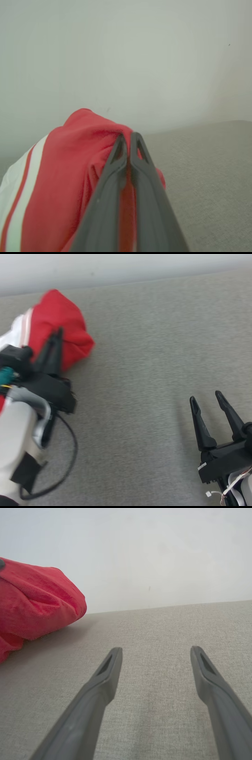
The distance between the camera and the garment at (18, 606) comes out to 10.4 inches.
The estimated distance from the garment at (18, 606) to the surface at (36, 735) is 6.7 inches.
From the camera, the surface at (235, 560) is more distant than the surface at (42, 637) by 2.6 inches.
